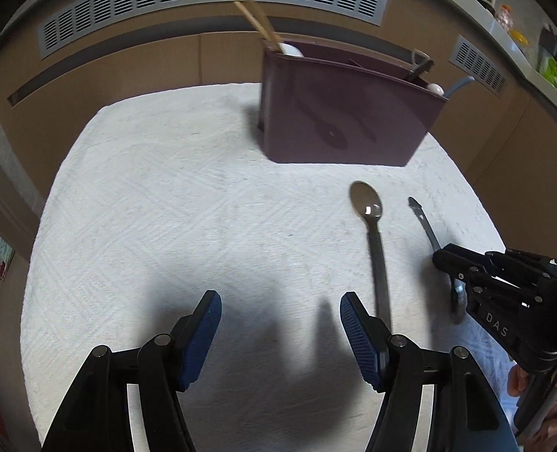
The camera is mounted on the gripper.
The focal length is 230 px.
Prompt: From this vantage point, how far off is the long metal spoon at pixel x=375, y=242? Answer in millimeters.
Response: About 173 mm

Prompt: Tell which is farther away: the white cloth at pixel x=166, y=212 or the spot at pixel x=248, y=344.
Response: The white cloth at pixel x=166, y=212

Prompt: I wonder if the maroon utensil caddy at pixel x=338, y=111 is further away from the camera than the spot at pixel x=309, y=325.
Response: Yes

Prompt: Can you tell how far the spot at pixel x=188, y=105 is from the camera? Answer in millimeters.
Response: About 265 mm

